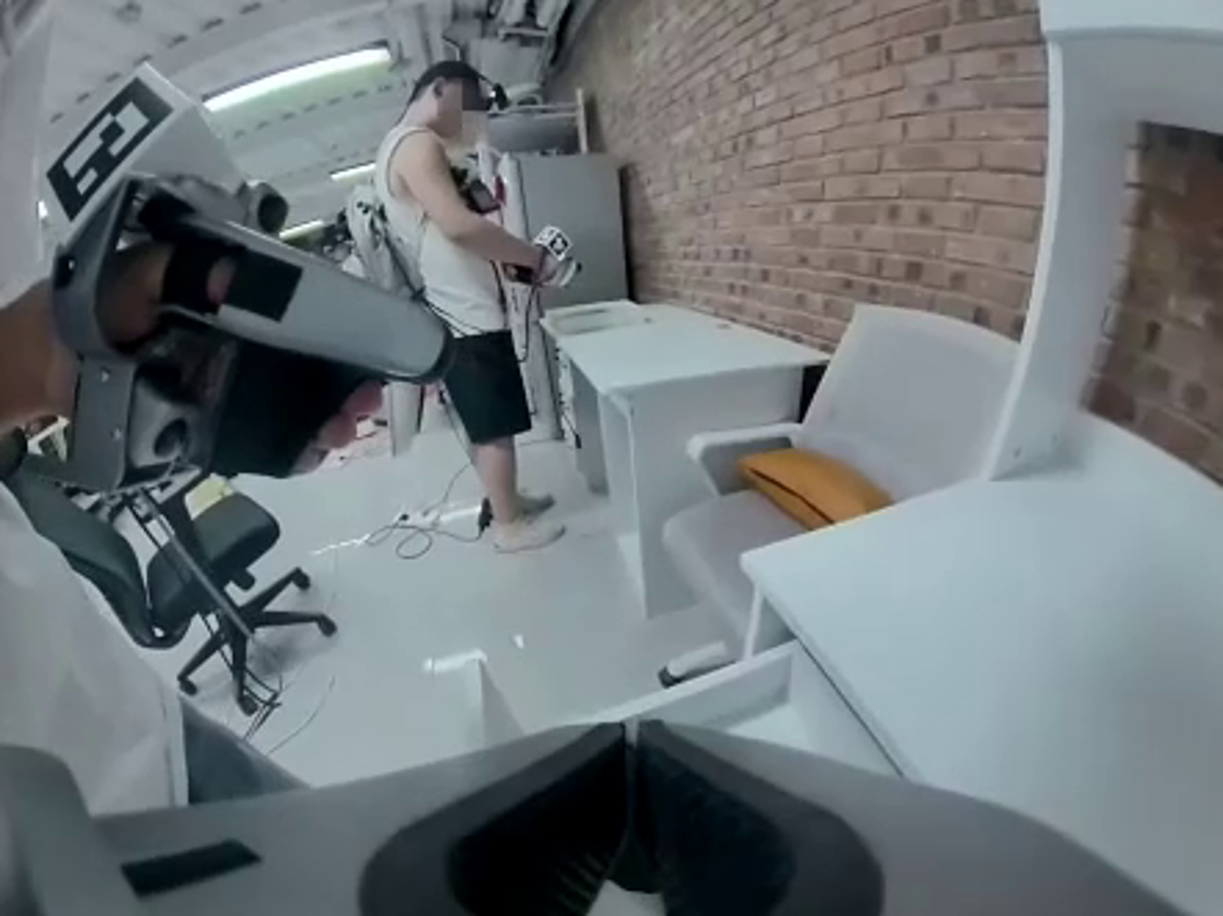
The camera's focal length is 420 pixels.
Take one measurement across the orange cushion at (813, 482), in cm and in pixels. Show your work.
Real size ≈ 15.1 cm
Opposite edges: (791, 517), (830, 459)
Apparent size = √((830 - 791)² + (517 - 459)²) = 70 px
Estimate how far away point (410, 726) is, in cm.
101.4
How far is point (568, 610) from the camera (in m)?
1.35
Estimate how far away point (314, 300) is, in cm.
10.7
